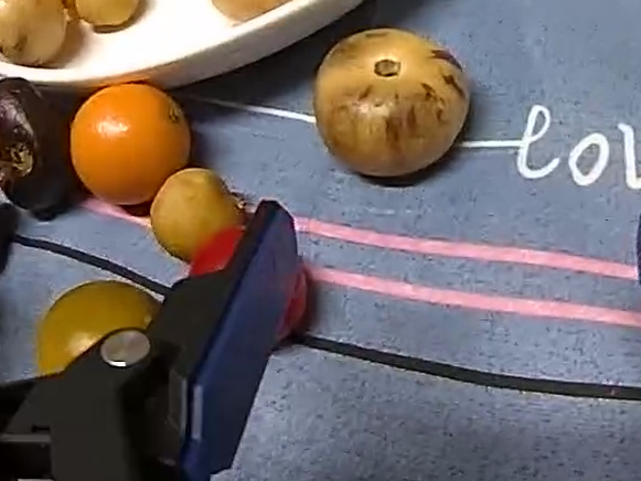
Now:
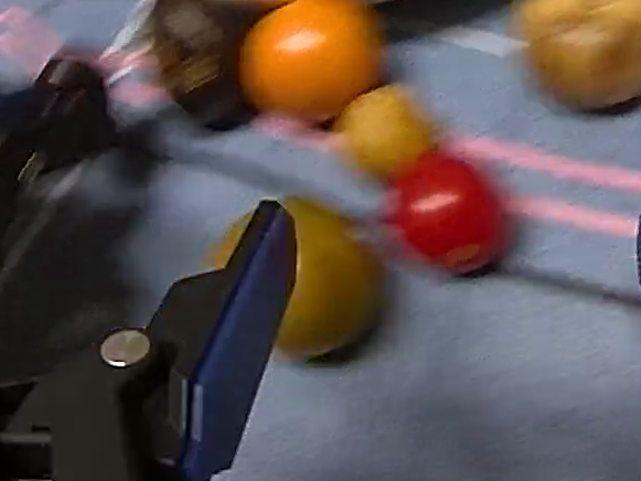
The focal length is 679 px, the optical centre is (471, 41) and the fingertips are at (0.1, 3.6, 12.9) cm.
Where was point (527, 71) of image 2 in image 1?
[326, 144]
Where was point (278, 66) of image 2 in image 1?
[95, 152]
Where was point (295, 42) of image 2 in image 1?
[108, 128]
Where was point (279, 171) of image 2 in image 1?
[96, 255]
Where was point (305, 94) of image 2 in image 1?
[118, 179]
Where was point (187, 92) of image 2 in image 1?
[13, 182]
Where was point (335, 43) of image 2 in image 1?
[143, 127]
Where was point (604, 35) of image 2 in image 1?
[392, 105]
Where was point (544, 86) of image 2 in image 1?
[341, 159]
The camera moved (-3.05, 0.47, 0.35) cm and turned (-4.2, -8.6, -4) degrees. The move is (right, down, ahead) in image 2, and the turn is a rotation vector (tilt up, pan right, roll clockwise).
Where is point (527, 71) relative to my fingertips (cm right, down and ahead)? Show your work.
Match in image 1: (326, 144)
Lens distortion: small
Without the rotation = (326, 144) rotated by (4.2, 8.6, 4) degrees = (426, 85)
Shift in x = 426 - 527 = -101 px
Pixels from centre = 426 - 471 = -45 px
Depth = (focal length * move right - pixels from centre * move ahead) / shift = (679 * (-3.05) - (-45) * 0.35) / (-101) = (-2070.95 - (-15.75)) / (-101) = -2055.2 / (-101) = 20.3 cm
Right of the camera = (x - centre x) * depth / focal length = (527 - 471) * 20.3 / 679 = 1.7 cm
Down from the camera = (y - centre y) * depth / focal length = (71 - 41) * 20.3 / 679 = 0.9 cm
From the fingertips = (right, down, depth) - fingertips = (1.7, 0.9, 20.3) - (0.1, 3.6, 12.9) = (1.6, -2.7, 7.4) cm
Would closing now pinch that exact spot? no
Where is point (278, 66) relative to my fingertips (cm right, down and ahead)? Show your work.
Match in image 1: (95, 152)
Lens distortion: too large to triangulate
Estimated depth ≈ 19.0 cm
Right of the camera ≈ -5.6 cm
Down from the camera ≈ 0.7 cm
From the fingertips = (right, down, depth) - fingertips = (-5.6, 0.7, 19.0) - (0.1, 3.6, 12.9) = (-5.7, -2.9, 6.1) cm
Would closing now pinch that exact spot? no
